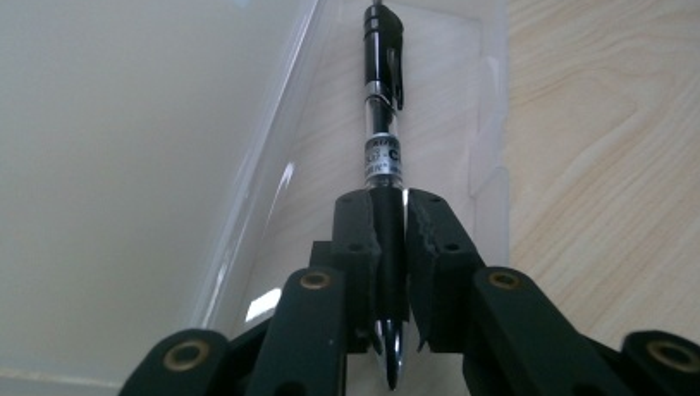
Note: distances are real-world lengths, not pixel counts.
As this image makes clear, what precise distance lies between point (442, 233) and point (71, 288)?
105mm

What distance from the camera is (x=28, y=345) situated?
9.9cm

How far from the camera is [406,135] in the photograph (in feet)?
0.461

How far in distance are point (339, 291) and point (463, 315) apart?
0.091 feet

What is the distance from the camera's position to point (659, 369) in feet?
0.175

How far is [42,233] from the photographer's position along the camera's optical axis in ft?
0.369

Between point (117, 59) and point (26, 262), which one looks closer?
point (26, 262)

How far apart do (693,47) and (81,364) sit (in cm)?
27.8

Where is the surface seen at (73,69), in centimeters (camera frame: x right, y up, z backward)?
(-10.5, 4.8, -14.0)

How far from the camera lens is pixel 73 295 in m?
0.106

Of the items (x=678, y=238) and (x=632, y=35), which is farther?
(x=632, y=35)

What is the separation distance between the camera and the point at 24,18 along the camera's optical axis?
0.489 feet

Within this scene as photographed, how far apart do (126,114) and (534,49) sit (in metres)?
0.172

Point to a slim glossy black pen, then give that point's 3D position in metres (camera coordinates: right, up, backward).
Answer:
[384, 121], at (0.010, 0.023, -0.114)

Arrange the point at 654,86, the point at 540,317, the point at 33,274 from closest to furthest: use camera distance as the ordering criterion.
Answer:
the point at 540,317, the point at 33,274, the point at 654,86

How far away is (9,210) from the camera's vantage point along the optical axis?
0.376 feet

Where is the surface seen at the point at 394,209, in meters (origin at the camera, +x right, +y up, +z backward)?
(0.012, -0.003, -0.097)

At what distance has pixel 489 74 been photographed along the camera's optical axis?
159 mm
